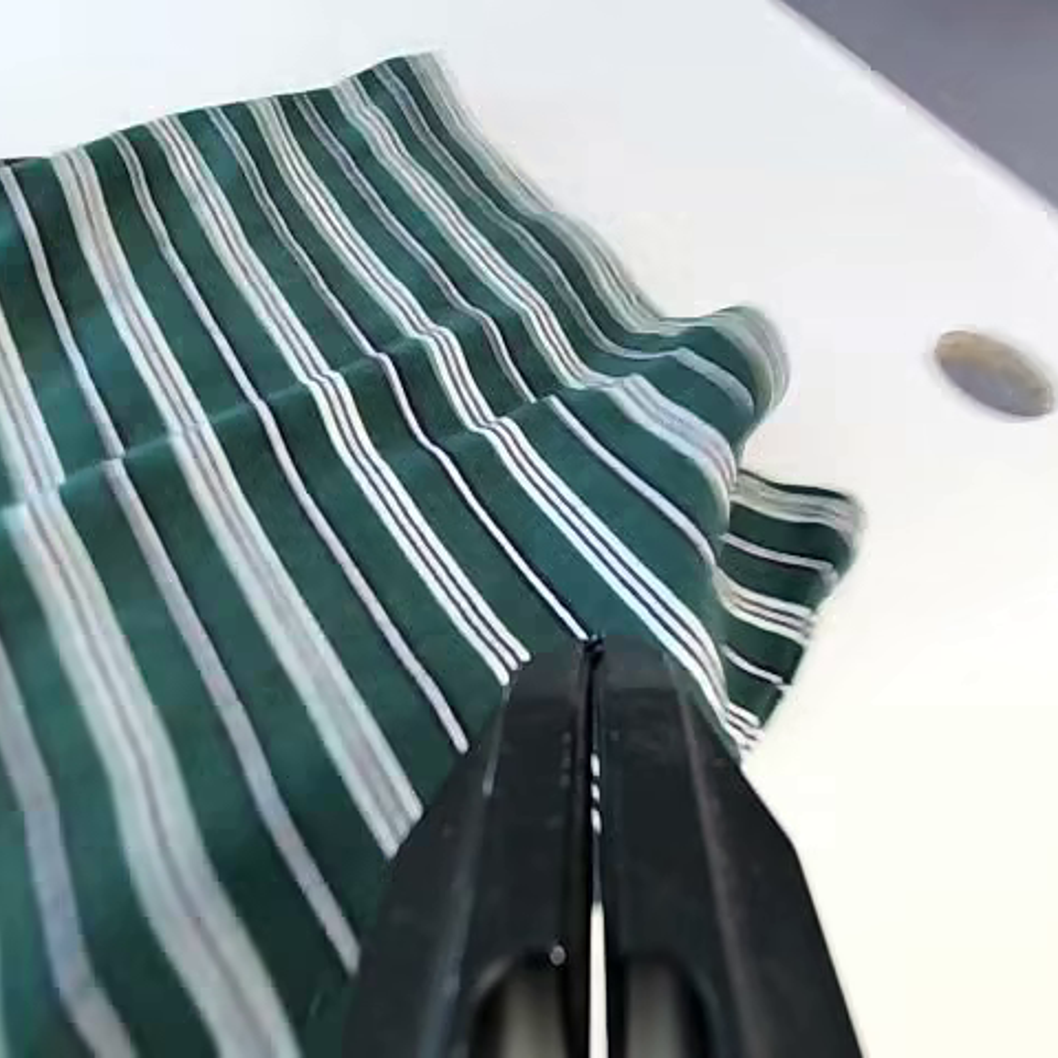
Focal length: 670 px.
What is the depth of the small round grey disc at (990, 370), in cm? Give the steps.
Real size: about 5.1 cm
Edges: (936, 338), (1054, 408)
Size in pixels = sqrt((1054 - 936)^2 + (408 - 338)^2) = 137 px
Depth = focal length * real size / size in pixels = 670 * 5.1 / 137 = 24.9 cm
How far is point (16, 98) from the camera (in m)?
0.252
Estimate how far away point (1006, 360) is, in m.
0.265
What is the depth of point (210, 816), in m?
0.132
